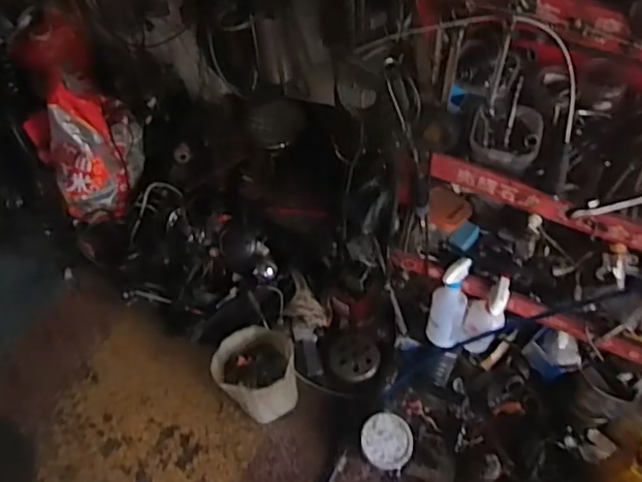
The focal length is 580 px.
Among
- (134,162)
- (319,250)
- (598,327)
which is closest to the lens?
(598,327)

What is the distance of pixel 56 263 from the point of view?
5.688 feet

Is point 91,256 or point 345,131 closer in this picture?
point 345,131

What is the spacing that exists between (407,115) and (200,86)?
3.489 feet

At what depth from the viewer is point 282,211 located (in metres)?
1.587

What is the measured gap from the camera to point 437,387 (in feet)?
4.750

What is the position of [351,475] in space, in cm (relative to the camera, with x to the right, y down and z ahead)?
(7.1, 55.2, 139.2)

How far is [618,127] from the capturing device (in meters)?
1.064

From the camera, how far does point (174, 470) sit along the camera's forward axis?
4.684 ft

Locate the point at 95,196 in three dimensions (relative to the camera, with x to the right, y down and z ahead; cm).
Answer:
(-65.9, -13.0, 169.3)

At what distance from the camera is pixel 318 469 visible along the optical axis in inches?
55.44

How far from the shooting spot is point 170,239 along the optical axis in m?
1.568

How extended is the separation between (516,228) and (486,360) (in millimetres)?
402

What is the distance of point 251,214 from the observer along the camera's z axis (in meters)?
1.571

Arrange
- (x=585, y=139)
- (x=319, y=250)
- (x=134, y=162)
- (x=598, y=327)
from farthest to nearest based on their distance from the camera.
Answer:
(x=134, y=162) → (x=319, y=250) → (x=598, y=327) → (x=585, y=139)

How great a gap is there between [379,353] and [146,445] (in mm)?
629

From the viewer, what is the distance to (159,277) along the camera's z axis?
1.556 m

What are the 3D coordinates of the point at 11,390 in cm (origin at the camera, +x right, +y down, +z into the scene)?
(-84.5, 40.8, 159.1)

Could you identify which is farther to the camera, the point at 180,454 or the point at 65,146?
the point at 65,146

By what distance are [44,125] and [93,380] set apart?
2.595ft

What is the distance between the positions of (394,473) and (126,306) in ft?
2.739

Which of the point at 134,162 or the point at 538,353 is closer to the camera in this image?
the point at 538,353

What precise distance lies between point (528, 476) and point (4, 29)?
199.3 cm
